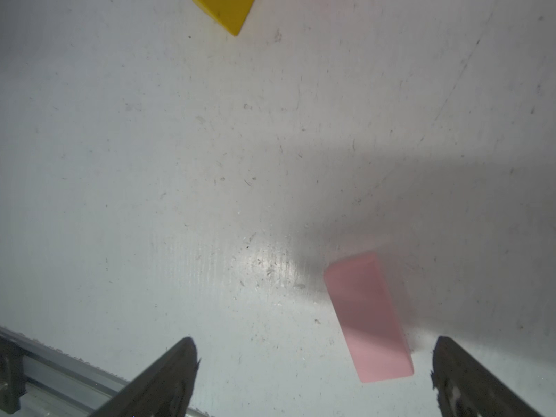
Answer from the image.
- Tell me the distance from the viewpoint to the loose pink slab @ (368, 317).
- I'd estimate 0.111 metres.
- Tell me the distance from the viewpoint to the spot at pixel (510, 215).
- I'd estimate 0.093 metres.
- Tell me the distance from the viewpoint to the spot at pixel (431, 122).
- I'd estimate 0.103 metres.
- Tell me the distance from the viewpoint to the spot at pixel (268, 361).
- I'd estimate 0.153 metres.
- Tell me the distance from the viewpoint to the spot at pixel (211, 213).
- I'd estimate 0.158 metres.
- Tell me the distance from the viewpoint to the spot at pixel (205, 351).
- I'd estimate 0.174 metres.
